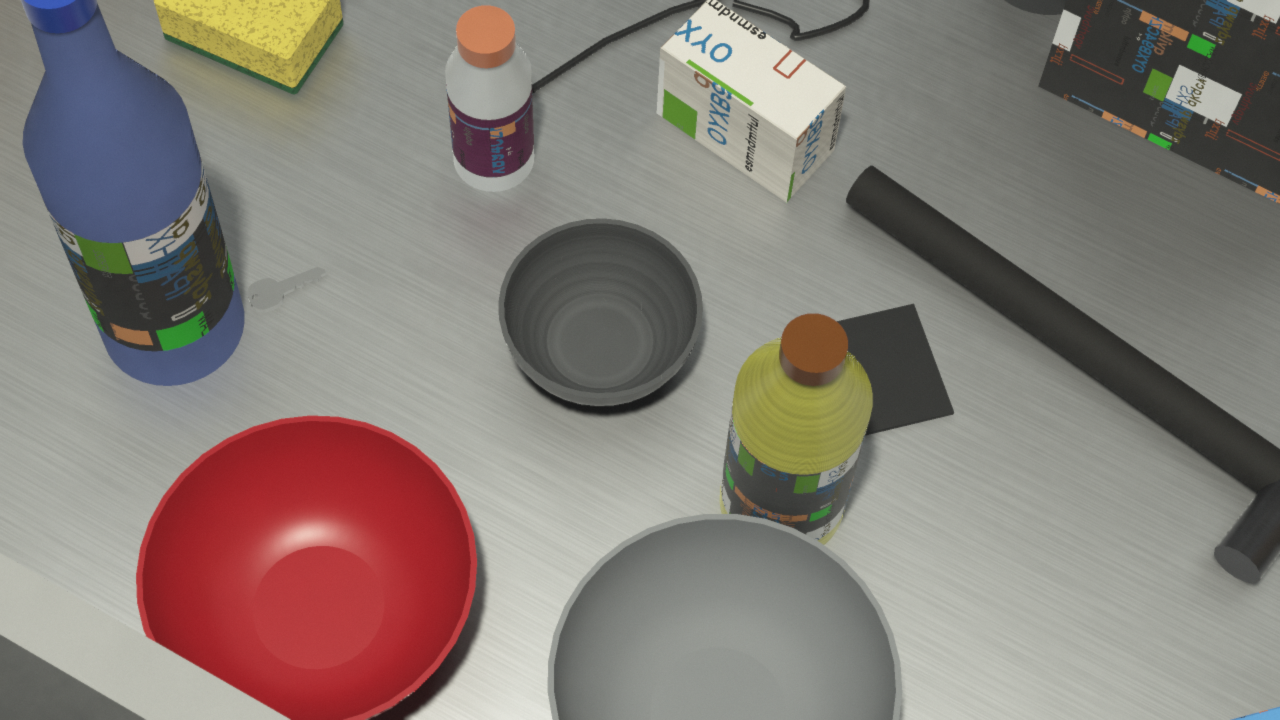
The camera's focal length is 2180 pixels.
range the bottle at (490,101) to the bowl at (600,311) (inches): 5.1
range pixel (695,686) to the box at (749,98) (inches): 12.4
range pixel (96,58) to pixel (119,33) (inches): 13.1
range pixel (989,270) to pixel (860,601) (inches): 8.5
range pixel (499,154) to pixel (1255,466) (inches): 16.9
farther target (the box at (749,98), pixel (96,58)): box at (749,98)
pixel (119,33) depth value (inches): 49.3
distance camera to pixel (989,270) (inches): 45.9
